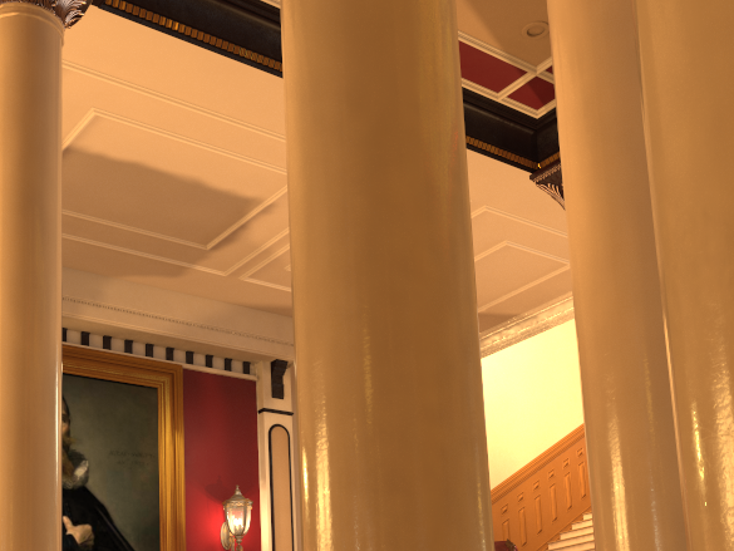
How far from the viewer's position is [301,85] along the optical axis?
7.15ft

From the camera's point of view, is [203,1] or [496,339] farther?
[496,339]

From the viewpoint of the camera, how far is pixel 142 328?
10.7 m

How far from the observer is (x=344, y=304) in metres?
1.96

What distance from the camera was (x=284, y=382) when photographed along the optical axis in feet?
39.0

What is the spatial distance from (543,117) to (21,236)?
4.38 meters

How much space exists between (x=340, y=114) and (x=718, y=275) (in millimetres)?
944

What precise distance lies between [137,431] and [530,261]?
4.16m

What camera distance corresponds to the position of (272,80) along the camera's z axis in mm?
7956

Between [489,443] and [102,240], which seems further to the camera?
[489,443]

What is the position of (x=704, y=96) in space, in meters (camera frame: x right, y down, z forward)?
(0.41, -0.21, 1.41)

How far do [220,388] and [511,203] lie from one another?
365 centimetres

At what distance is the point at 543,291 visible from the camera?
38.3ft

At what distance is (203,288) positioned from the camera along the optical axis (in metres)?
11.0

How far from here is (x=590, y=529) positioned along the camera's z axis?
13886 mm

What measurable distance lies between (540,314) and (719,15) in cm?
1090

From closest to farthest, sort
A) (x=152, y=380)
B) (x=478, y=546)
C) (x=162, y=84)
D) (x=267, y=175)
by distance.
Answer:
(x=478, y=546) < (x=162, y=84) < (x=267, y=175) < (x=152, y=380)

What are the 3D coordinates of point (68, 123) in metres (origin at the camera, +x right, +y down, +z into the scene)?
(-2.15, -1.05, 8.26)

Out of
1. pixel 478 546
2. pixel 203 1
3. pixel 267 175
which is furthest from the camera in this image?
pixel 267 175

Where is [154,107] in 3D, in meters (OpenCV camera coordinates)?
(-1.51, -1.14, 8.15)

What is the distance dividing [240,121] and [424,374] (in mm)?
6670

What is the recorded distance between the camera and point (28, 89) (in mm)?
5424

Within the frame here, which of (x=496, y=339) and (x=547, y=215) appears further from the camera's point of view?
(x=496, y=339)
